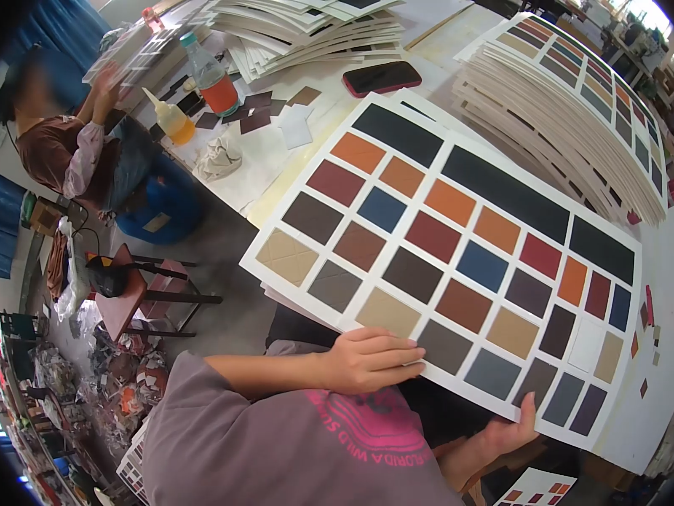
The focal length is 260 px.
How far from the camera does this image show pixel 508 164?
0.35m

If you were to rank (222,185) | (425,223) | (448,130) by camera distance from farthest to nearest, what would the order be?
(222,185), (448,130), (425,223)

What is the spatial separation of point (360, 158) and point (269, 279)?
209mm

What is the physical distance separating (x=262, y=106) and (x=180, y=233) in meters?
0.96

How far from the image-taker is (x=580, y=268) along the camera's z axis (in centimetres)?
25.9

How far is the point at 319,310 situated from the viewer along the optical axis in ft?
1.02

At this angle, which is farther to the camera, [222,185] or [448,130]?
[222,185]

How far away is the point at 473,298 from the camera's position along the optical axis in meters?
0.30

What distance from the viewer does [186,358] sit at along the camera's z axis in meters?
0.29

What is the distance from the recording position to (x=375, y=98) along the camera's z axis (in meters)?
0.38

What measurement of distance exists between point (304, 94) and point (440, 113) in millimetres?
289

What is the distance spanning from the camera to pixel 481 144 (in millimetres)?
361

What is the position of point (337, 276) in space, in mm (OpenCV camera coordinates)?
(1, 29, 318)

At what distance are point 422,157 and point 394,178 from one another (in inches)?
2.44

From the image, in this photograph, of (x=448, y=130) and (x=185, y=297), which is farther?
(x=185, y=297)

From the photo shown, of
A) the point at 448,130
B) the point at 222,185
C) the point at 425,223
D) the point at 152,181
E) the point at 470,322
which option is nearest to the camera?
the point at 470,322

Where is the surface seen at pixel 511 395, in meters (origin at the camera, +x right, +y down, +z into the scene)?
(0.219, 0.182, 0.235)

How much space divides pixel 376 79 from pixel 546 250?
61.9 centimetres

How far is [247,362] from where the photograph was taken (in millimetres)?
337

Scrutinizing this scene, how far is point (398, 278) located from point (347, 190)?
0.13 metres

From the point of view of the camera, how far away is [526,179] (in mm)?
334

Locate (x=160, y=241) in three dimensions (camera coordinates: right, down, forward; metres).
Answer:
(-0.950, -0.061, 1.155)

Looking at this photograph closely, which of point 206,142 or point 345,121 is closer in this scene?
point 345,121
